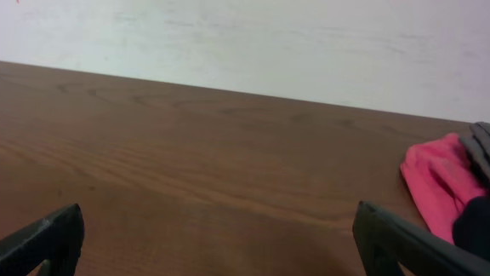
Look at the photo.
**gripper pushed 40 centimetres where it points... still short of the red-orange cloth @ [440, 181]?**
no

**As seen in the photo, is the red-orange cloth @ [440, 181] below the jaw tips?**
no

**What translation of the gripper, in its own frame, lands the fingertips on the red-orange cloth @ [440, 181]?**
0.295 metres right, 0.147 metres down, 0.228 metres forward

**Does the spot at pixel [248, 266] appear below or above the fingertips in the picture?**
below

